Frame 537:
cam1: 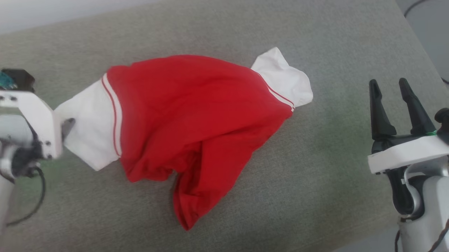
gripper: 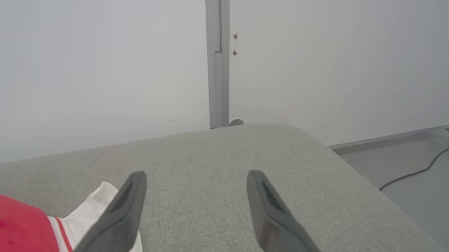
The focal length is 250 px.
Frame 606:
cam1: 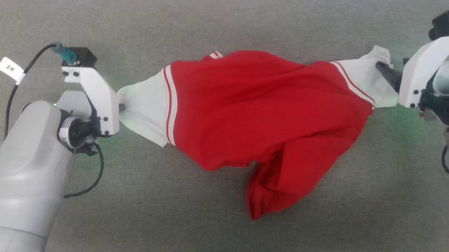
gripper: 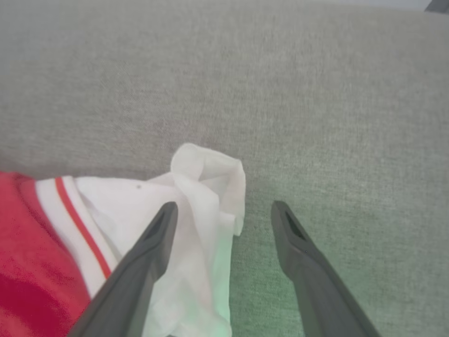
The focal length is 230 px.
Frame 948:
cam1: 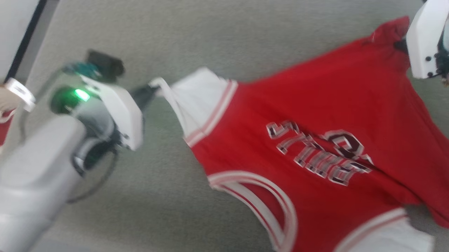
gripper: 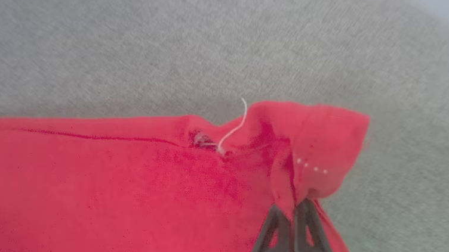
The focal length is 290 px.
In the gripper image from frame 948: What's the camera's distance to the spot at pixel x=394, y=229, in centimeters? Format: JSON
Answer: {"answer_cm": 15.9}
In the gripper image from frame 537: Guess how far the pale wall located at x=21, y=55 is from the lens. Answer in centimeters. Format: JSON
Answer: {"answer_cm": 42.0}
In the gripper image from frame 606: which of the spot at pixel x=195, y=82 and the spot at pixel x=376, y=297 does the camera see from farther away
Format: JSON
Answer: {"answer": "spot at pixel x=195, y=82"}
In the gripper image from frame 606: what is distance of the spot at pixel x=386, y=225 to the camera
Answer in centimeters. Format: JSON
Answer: {"answer_cm": 12.6}
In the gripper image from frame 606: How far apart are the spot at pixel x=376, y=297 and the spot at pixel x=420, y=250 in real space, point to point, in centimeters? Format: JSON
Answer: {"answer_cm": 3.5}
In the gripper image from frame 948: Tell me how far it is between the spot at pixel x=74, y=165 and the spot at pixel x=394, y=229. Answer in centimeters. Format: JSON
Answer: {"answer_cm": 19.2}
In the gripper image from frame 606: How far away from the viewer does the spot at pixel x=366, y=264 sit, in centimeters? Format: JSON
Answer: {"answer_cm": 12.1}
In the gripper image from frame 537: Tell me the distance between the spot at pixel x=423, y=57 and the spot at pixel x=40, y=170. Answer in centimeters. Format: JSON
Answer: {"answer_cm": 100.1}
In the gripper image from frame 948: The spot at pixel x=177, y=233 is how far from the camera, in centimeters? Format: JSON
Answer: {"answer_cm": 16.6}
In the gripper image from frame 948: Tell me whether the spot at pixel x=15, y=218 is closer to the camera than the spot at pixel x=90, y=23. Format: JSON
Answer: {"answer": true}
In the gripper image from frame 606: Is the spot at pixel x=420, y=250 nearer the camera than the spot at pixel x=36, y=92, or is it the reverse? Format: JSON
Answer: {"answer": "spot at pixel x=420, y=250"}
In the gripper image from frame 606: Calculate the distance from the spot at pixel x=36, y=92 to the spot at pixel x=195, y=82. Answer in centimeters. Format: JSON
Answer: {"answer_cm": 12.1}
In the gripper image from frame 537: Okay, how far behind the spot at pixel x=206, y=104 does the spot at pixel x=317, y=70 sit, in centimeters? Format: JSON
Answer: {"answer_cm": 10.4}
